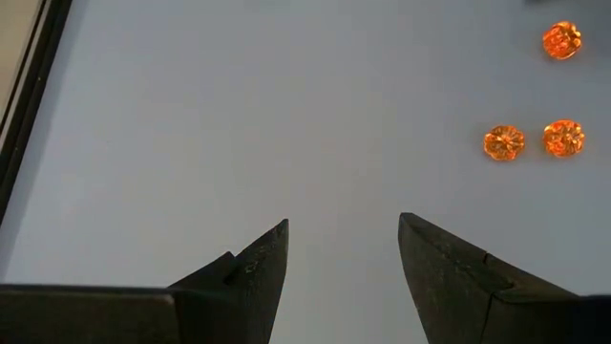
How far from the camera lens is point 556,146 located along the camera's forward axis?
19.2 cm

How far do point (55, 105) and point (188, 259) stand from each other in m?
0.231

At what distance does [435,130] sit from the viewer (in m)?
0.222

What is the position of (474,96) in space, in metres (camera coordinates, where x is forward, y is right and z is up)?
(0.220, 0.120, 0.057)

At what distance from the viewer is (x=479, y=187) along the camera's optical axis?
20.6 cm

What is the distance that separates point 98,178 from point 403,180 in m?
0.271

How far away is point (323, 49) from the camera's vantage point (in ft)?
0.850

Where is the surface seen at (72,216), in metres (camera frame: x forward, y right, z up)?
(0.284, -0.219, -0.038)

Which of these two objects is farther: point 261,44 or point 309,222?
point 261,44

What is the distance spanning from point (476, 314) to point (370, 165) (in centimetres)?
16.9

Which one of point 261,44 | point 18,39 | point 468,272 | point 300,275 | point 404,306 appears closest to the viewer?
point 468,272

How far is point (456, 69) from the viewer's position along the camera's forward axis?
228 mm

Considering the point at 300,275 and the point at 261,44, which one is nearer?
the point at 300,275

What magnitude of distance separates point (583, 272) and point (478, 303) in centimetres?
18.0

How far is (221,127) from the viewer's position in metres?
0.266

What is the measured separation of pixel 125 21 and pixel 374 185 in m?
0.312

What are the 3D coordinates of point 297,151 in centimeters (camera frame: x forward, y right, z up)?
(24.4, -0.9, 1.8)

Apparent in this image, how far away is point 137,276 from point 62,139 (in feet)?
0.550

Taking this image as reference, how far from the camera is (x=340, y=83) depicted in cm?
24.8

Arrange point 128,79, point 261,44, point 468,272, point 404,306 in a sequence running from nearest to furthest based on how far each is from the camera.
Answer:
point 468,272 → point 404,306 → point 261,44 → point 128,79

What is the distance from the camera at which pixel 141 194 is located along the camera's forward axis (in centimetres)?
27.1

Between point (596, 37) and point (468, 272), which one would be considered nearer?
point (468, 272)

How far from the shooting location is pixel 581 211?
189 mm
